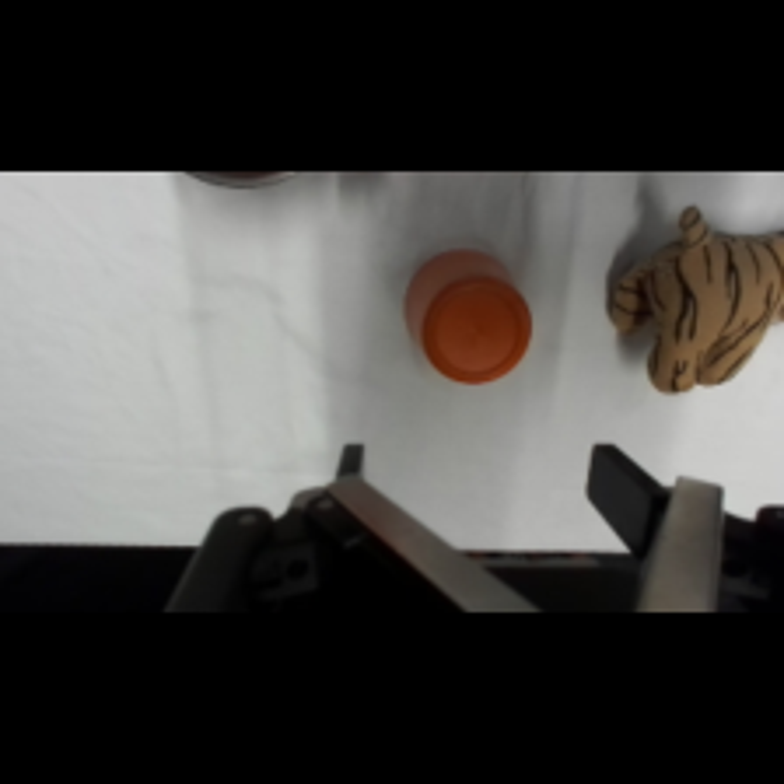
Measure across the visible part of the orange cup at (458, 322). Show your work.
Real span ≈ 5.2 cm
Edges: (422, 344), (513, 292)
Span in the image = √((513 - 422)² + (344 - 292)²) = 105 px
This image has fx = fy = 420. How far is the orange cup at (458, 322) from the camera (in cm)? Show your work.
Distance = focal length · real span / span in the image = 420 · 5.2 / 105 = 20.8 cm
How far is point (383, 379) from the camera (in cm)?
31.8
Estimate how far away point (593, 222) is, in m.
0.275
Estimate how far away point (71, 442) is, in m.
0.347
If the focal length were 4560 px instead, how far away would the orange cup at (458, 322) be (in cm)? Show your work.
Distance = focal length · real span / span in the image = 4560 · 5.2 / 105 = 225.8 cm
